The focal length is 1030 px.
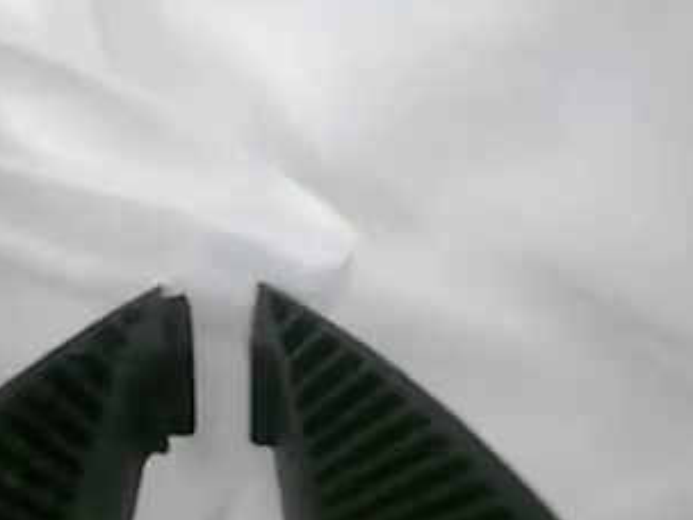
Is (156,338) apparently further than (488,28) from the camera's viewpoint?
No

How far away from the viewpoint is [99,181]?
140 millimetres

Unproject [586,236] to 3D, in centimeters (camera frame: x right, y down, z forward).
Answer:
(3.5, -0.4, 15.5)

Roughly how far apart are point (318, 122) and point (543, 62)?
0.109 feet

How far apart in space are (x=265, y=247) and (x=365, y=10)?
3.6cm

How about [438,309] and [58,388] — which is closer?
[58,388]

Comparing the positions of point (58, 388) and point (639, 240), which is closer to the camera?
point (58, 388)

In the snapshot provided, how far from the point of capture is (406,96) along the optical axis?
14.6 cm

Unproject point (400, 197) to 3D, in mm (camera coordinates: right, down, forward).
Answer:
(8, -9, 150)

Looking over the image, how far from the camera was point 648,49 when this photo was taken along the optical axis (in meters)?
0.151

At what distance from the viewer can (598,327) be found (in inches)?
6.27

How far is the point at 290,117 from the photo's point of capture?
144mm

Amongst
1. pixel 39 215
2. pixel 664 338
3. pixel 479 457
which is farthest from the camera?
pixel 664 338

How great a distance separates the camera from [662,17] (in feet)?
0.490

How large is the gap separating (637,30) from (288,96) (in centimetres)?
5.1

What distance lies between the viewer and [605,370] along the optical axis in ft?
0.531

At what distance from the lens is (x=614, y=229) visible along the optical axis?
0.155m

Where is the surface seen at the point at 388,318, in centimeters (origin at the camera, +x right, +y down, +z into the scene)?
(0.6, 0.8, 15.4)

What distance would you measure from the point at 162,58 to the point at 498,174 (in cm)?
5.1

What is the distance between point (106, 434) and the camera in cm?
10.3

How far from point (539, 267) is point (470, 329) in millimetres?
13

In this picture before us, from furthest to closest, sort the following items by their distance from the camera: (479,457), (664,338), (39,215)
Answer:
(664,338), (39,215), (479,457)
